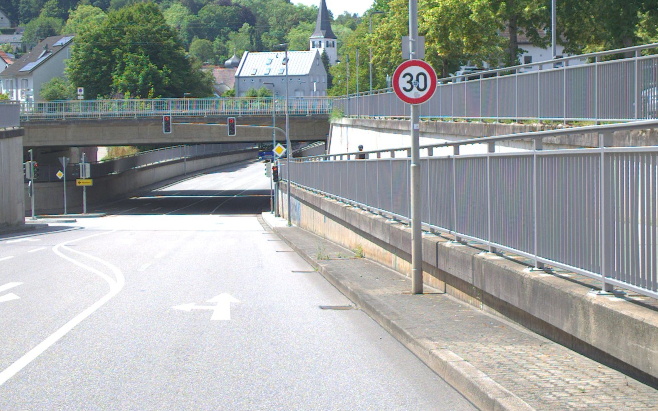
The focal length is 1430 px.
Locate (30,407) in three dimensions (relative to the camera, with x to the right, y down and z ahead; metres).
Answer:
(-2.09, 1.40, 9.92)

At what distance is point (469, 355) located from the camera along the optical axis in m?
11.9

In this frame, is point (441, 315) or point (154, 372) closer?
point (154, 372)

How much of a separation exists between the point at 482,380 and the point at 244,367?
2691mm

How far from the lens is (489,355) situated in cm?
1189

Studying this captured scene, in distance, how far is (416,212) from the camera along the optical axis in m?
23.8

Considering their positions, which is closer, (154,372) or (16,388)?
(16,388)

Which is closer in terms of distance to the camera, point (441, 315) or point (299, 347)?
point (299, 347)

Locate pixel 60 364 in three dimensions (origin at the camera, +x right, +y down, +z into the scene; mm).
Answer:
(-2345, 1379, 12428)

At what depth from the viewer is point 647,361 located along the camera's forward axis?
31.2 ft

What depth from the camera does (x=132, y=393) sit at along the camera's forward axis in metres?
10.7

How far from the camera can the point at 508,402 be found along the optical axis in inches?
371

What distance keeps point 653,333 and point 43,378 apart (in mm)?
4988

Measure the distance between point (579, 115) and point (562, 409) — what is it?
18970 millimetres

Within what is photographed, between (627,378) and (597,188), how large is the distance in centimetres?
193

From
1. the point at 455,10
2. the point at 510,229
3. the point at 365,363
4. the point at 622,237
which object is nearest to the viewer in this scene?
the point at 622,237

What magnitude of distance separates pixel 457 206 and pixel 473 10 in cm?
2726

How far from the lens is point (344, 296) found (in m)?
20.8

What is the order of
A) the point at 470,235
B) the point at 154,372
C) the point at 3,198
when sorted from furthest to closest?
the point at 3,198 → the point at 470,235 → the point at 154,372

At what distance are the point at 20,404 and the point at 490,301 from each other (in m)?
7.32

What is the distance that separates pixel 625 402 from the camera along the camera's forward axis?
362 inches

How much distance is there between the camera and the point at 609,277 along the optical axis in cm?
1121

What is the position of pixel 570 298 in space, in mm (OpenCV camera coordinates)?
(1978, 756, 11724)
